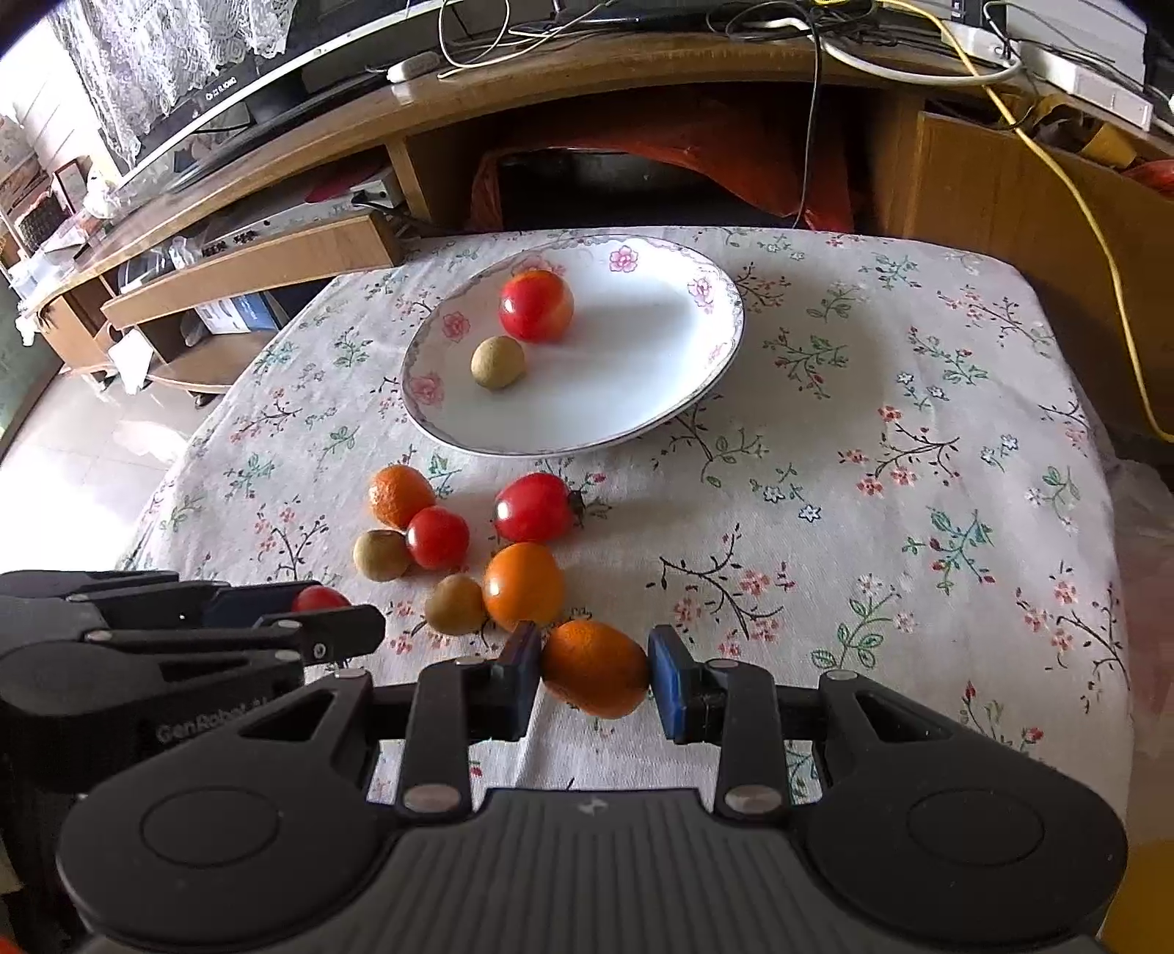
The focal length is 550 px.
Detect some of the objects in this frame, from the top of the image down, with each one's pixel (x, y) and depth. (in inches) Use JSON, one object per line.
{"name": "red plastic bag", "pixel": [748, 140], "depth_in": 15.4}
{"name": "red tomato", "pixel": [537, 305], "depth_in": 11.2}
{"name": "white floral plate", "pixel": [657, 323], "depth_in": 11.7}
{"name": "brown round fruit", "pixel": [498, 362], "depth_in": 11.0}
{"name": "white lace cloth", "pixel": [894, 476], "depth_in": 8.6}
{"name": "red tomato", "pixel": [539, 508], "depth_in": 8.9}
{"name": "red tomato", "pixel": [437, 538], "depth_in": 9.1}
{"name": "brown round fruit", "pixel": [379, 555], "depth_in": 9.2}
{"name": "red tomato", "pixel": [313, 597], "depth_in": 7.4}
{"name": "brown round fruit", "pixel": [455, 607], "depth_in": 8.4}

